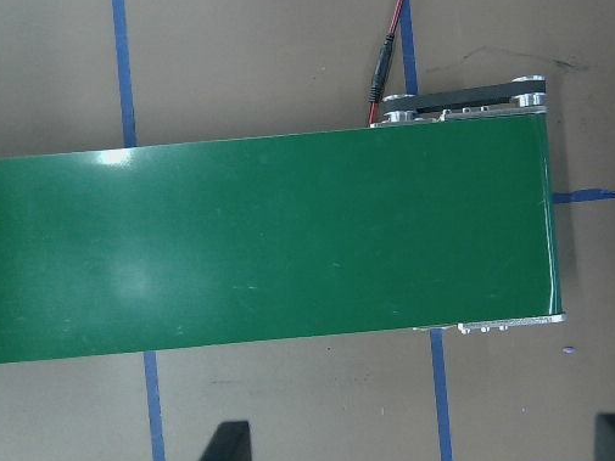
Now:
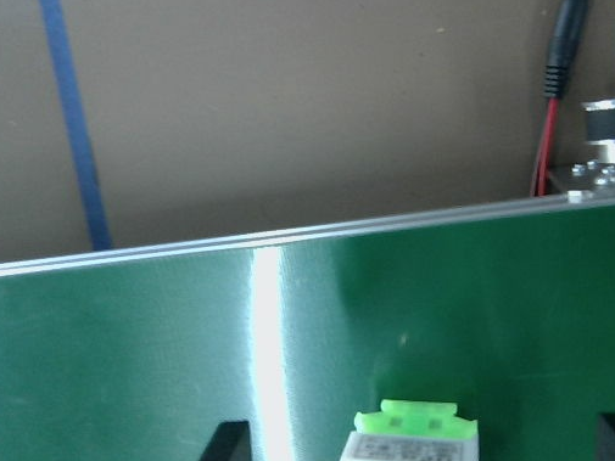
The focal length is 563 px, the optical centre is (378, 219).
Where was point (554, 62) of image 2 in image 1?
[374, 86]
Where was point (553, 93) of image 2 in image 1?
[373, 99]
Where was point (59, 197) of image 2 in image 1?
[108, 137]
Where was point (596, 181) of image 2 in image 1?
[381, 124]
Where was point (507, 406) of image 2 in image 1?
[342, 216]
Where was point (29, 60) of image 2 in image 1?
[103, 62]
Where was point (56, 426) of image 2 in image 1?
[118, 231]
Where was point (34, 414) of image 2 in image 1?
[107, 224]
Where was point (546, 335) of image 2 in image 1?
[359, 184]
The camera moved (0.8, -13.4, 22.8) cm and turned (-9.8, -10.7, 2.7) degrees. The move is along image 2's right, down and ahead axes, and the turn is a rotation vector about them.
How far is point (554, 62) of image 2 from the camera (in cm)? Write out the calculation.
Same point in image 1: (374, 86)
Lens distortion: small
Without the rotation = (374, 86) rotated by (9.8, 10.7, -2.7) degrees = (474, -27)
Disparity in y = -27 - 62 = -89 px
Pixels from centre = -27 - 219 = -246 px
Depth = (focal length * move down - pixels from centre * move ahead) / disparity = (563 * (-13.4) - (-246) * 22.8) / (-89) = (-7544.2 - (-5608.8)) / (-89) = -1935.4 / (-89) = 21.7 cm
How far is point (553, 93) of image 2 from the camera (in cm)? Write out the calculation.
Same point in image 1: (373, 99)
Lens distortion: small
Without the rotation = (373, 99) rotated by (9.8, 10.7, -2.7) degrees = (474, -12)
Disparity in y = -12 - 93 = -105 px
Pixels from centre = -12 - 219 = -231 px
Depth = (focal length * move down - pixels from centre * move ahead) / disparity = (563 * (-13.4) - (-231) * 22.8) / (-105) = (-7544.2 - (-5266.8)) / (-105) = -2277.4 / (-105) = 21.7 cm
